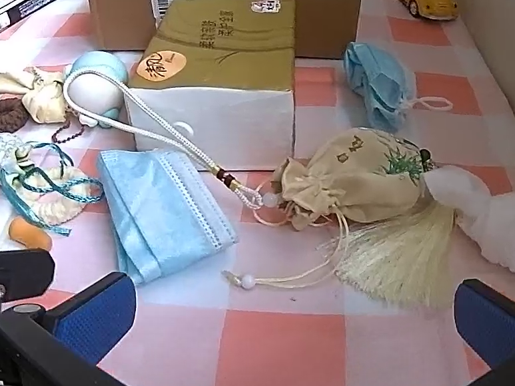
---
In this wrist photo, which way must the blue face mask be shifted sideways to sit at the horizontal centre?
Right
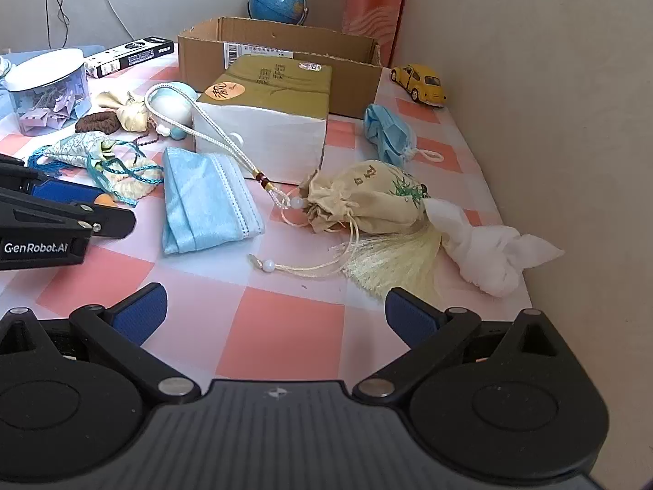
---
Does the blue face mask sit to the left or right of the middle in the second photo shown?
Left
